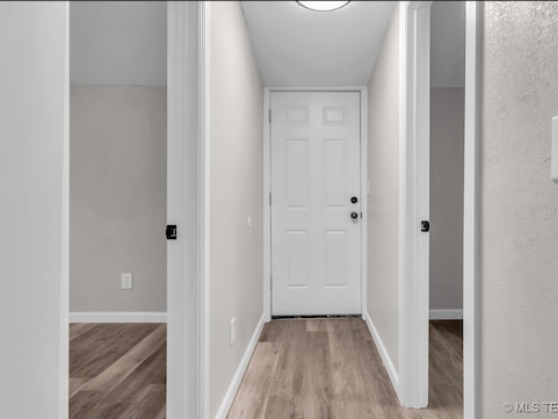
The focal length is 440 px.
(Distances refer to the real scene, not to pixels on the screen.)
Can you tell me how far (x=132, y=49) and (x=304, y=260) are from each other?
2.23m

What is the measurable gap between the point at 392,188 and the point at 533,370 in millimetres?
1788

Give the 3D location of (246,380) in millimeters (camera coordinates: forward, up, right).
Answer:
(2585, -987, -185)

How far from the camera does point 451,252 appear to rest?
384 cm

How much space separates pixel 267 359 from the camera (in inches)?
115

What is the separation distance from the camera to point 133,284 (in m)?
3.90

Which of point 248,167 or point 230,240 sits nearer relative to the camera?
point 230,240

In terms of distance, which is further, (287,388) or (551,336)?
(287,388)

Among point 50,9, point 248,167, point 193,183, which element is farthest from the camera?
point 248,167

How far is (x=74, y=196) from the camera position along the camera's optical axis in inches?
153

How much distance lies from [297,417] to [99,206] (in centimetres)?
263

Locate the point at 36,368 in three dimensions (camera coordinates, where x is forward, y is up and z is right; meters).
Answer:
(0.73, -0.25, -0.38)

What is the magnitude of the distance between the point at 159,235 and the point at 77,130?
3.70 ft

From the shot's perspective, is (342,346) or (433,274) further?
(433,274)

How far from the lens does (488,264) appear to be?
1.04m

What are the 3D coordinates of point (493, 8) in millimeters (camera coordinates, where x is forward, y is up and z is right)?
(1005, 471, 503)

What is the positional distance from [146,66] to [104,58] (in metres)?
0.32

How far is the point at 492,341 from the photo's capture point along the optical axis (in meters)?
1.01

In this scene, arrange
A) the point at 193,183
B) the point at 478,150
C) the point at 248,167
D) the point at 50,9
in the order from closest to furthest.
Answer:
the point at 50,9, the point at 478,150, the point at 193,183, the point at 248,167

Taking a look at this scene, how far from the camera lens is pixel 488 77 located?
1.03 m

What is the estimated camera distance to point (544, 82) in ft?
2.66

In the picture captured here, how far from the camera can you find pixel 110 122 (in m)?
3.88

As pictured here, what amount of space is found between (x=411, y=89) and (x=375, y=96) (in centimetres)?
129
